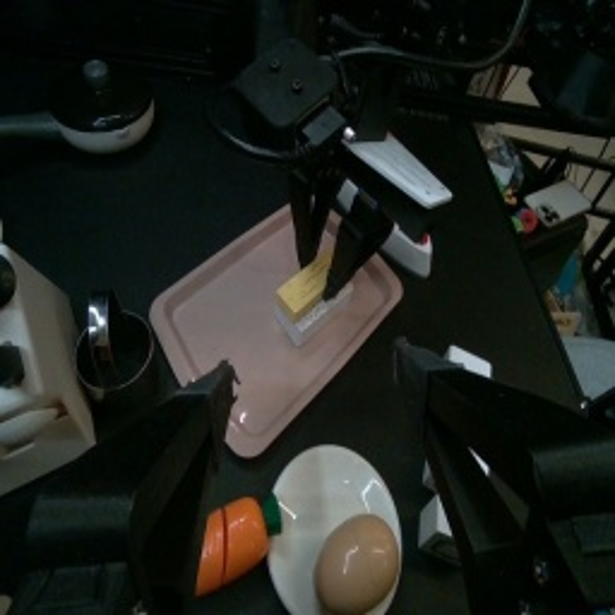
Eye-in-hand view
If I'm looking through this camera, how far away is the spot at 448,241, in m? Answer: About 0.502 m
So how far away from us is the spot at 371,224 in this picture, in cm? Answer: About 28.8 cm
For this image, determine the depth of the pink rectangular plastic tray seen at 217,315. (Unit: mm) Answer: About 399 mm
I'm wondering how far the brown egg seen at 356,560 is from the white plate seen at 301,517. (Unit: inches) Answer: About 2.7 in
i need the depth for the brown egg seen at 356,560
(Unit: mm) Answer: About 244 mm
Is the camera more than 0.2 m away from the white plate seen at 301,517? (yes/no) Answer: Yes
